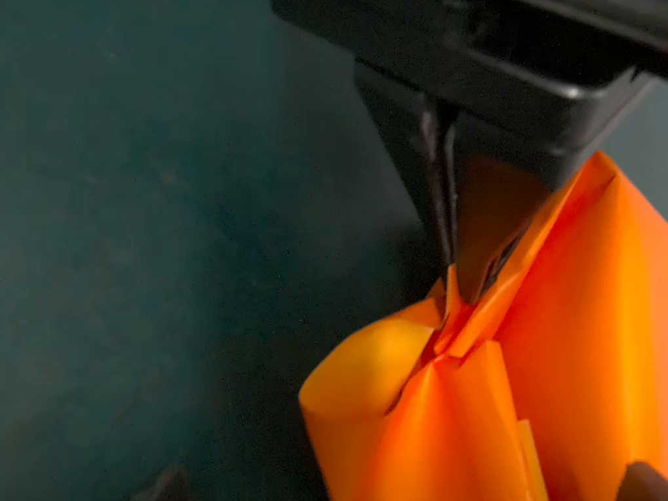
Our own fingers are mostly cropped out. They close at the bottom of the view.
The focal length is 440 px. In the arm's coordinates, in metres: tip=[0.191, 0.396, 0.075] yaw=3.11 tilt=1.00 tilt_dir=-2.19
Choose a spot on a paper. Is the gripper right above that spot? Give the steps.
Paper: pixel (606, 401)
Going straight down, the gripper lands at: (264, 464)
Error right in the picture ≈ 0.049 m
Error up in the picture ≈ 0.019 m
Picture right, in the arm's axes = (cos(yaw), sin(yaw)) = (cos(3.11), sin(3.11)) = (-1.000, 0.032)
Picture up, in the arm's axes = (-sin(yaw), cos(yaw)) = (-0.032, -1.000)
Move = error right · picture right + error up · picture up = 0.049 · (-1.000, 0.032) + 0.019 · (-0.032, -1.000) = (-0.050, -0.017) m
New position = tip + move = (0.191, 0.396) + (-0.050, -0.017) = (0.141, 0.379) m
Distance to move = √((-0.050)² + (-0.017)²) = 0.053 m
Lined up (within 0.02 m)? 0.053 ≥ 0.02, so no
